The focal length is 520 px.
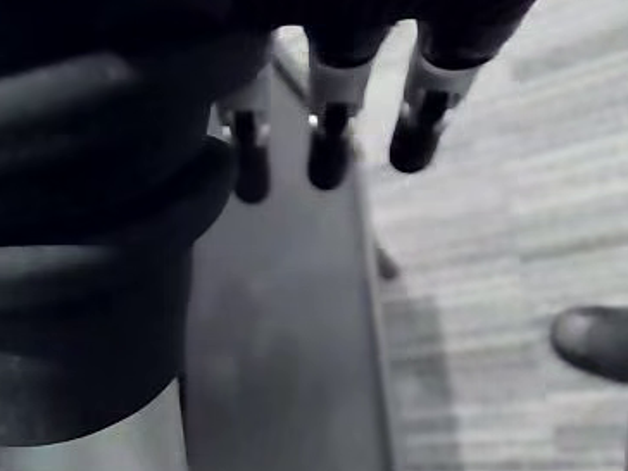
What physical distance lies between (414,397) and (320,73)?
0.565 meters

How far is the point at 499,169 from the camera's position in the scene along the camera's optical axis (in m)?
0.638

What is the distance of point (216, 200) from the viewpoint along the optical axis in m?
0.069

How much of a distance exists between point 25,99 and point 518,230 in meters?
0.625

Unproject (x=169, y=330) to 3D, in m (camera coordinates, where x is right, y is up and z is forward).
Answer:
(-0.022, -0.014, 0.078)

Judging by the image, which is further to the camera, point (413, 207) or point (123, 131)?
point (413, 207)

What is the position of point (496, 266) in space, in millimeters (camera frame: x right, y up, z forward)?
(210, -36, 616)

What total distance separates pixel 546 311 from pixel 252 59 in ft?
1.944

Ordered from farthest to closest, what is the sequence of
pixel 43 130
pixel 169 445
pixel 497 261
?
pixel 497 261 > pixel 169 445 > pixel 43 130

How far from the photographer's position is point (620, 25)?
2.004 feet

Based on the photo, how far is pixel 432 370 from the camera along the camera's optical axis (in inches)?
24.59

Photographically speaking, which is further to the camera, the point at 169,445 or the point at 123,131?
the point at 169,445

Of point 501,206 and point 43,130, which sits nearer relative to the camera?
point 43,130

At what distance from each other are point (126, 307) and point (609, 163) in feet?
2.066

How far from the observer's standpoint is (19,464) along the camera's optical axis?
73 mm

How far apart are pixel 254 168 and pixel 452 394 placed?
0.522 m

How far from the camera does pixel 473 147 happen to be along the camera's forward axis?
657 millimetres

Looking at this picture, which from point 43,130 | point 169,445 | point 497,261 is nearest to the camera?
point 43,130

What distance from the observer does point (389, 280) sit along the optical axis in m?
0.672

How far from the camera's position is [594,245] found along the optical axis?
0.577 meters

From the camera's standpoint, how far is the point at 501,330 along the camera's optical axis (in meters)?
0.600

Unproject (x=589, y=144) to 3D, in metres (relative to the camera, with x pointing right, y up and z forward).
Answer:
(0.305, 0.102, 0.600)

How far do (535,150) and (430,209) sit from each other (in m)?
0.136
